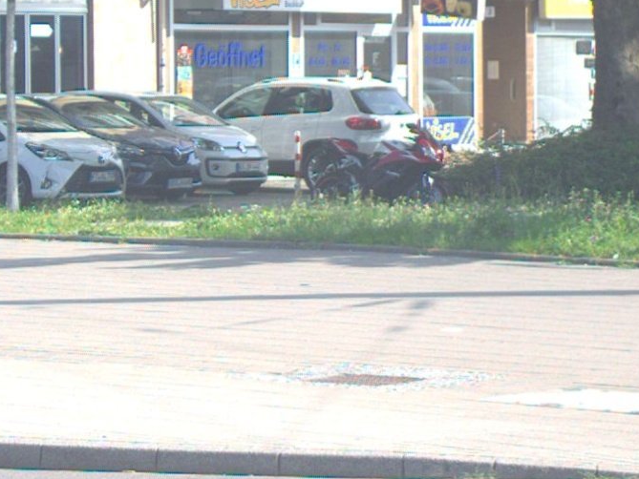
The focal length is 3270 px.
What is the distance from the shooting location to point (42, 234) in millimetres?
23758

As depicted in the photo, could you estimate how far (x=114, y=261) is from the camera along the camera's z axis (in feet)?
71.1

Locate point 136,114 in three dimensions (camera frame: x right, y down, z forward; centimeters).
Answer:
(-232, -156, 4146)

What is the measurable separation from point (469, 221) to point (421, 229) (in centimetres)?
65

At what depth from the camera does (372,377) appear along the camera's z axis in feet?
47.8

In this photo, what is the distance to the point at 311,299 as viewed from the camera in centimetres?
1908

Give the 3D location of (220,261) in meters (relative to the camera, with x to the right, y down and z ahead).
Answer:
(-0.65, 0.15, 21.60)

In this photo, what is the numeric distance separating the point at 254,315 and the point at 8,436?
230 inches

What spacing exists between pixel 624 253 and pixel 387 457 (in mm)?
10133

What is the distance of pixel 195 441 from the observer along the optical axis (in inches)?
489

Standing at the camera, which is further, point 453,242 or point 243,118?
point 243,118

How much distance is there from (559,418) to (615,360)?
290 centimetres

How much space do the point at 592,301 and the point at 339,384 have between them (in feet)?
16.1

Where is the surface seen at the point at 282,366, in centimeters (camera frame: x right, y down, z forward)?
(-17, 58, 1506)

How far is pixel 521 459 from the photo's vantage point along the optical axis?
39.4 feet

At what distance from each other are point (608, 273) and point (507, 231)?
3.03m

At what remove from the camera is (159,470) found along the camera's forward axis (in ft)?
37.4

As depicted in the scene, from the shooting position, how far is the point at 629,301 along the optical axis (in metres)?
18.9

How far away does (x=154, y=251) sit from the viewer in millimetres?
22403
